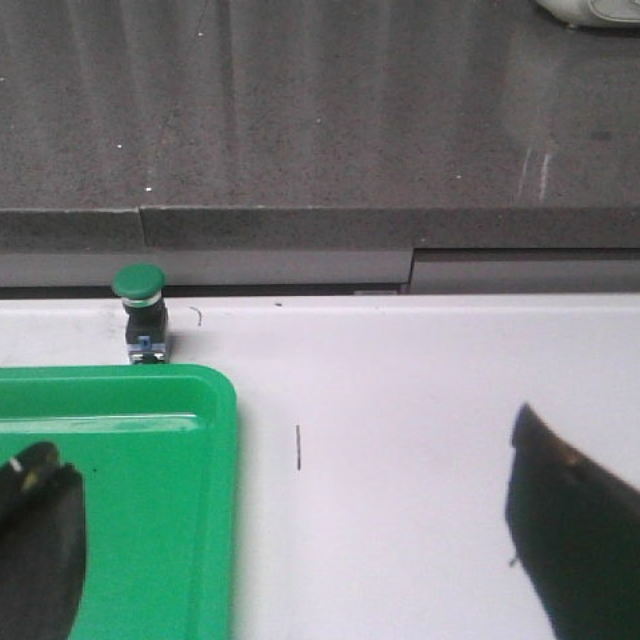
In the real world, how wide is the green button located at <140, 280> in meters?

0.037m

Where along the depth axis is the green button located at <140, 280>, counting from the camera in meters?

0.479m

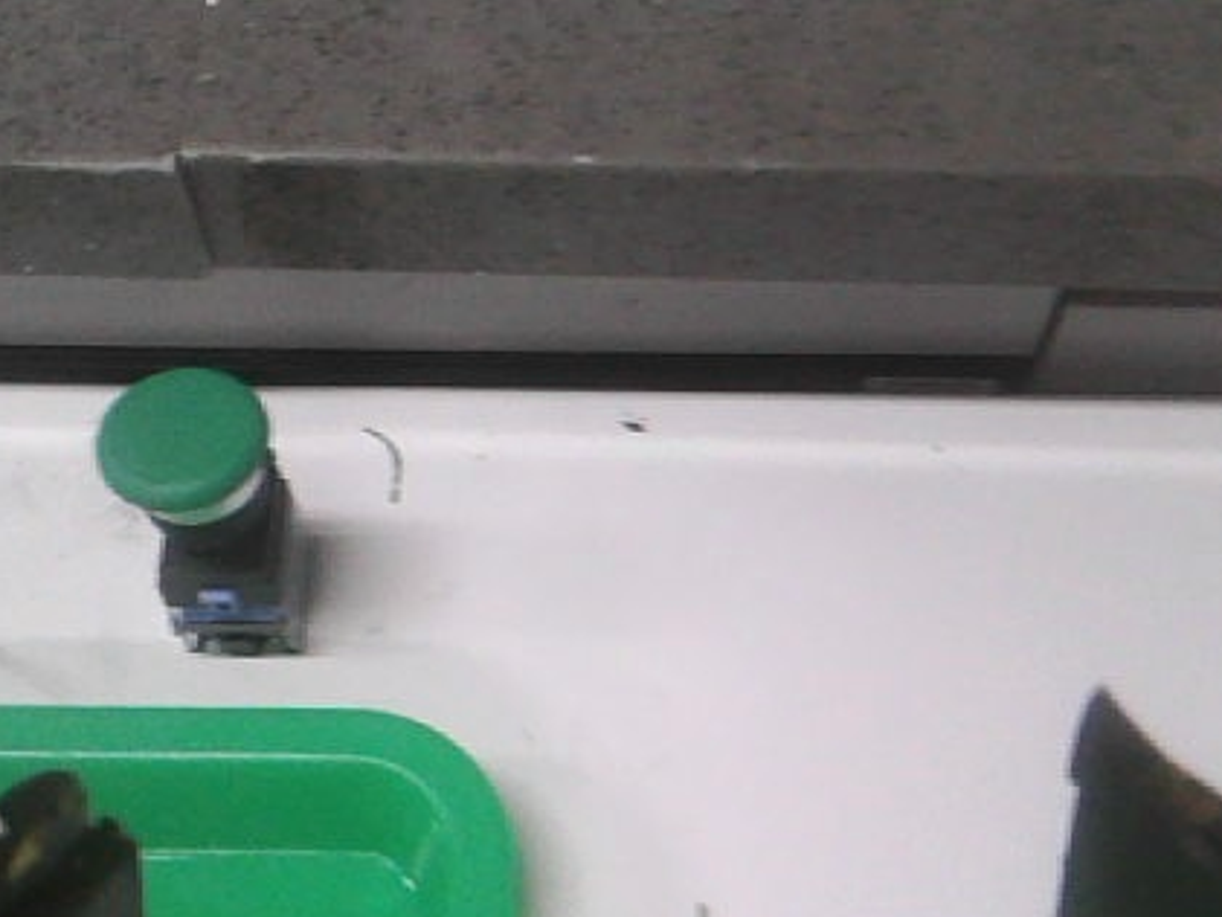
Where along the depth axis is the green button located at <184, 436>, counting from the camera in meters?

0.313m

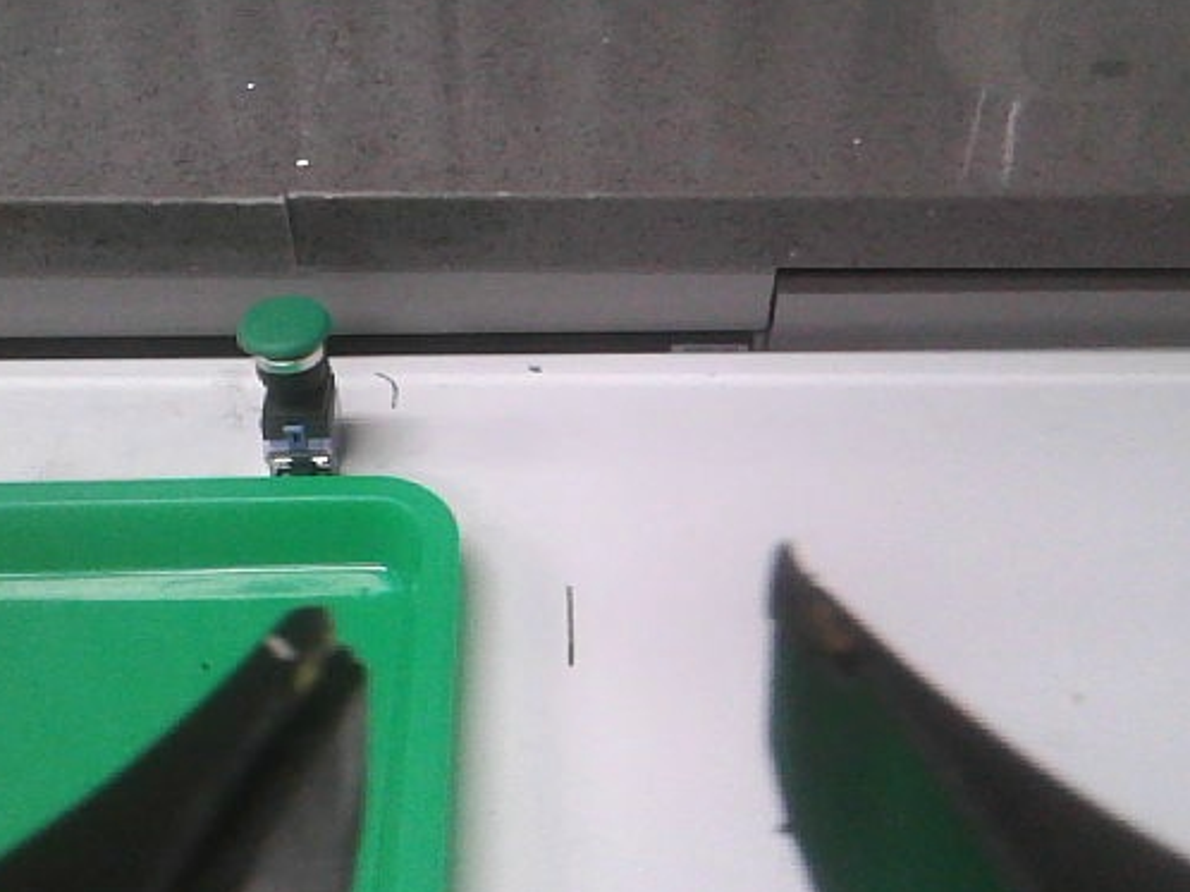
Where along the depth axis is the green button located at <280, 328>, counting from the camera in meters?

0.479m

